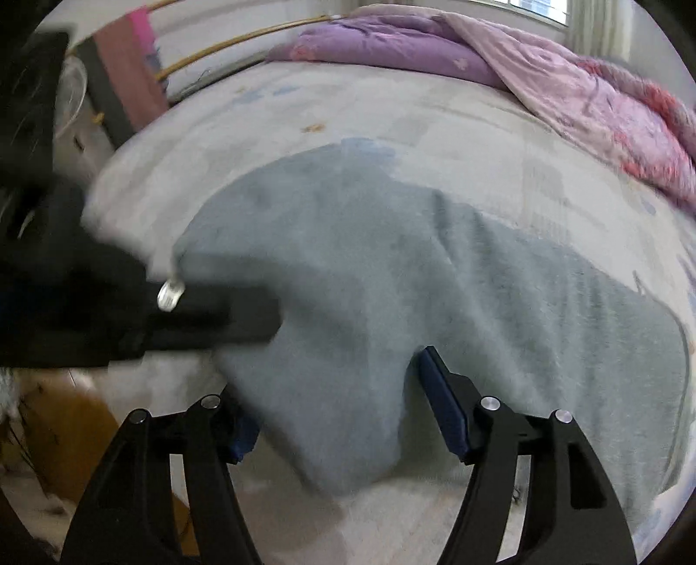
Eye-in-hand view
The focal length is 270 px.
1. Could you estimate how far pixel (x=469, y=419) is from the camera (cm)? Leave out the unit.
7.3
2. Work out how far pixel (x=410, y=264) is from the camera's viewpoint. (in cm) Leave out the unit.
14.5
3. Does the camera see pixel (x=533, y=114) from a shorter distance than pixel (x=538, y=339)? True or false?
False
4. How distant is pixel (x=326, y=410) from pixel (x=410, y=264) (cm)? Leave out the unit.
8.8
